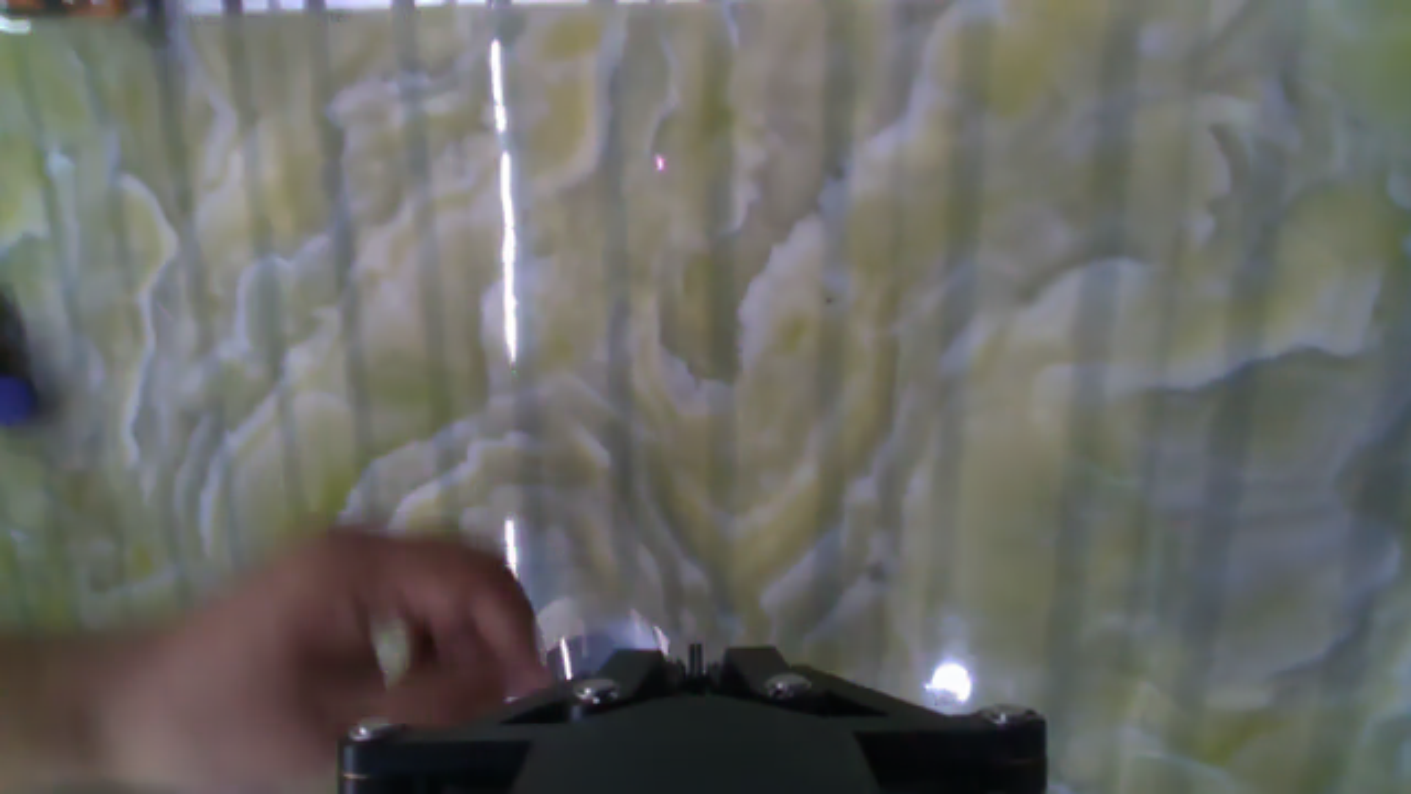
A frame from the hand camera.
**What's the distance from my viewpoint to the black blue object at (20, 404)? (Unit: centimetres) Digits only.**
47.7

